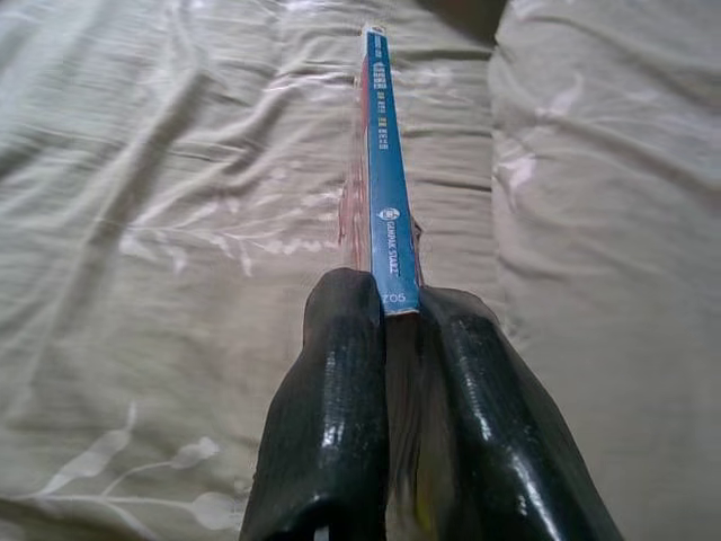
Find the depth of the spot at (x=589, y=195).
314 mm.
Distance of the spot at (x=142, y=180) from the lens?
421 mm.
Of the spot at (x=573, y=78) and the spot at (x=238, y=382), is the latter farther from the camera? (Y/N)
N.
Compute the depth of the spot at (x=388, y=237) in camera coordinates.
111 mm.
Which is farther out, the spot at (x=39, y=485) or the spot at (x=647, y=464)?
The spot at (x=39, y=485).
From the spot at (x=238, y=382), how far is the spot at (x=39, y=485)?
135 mm.
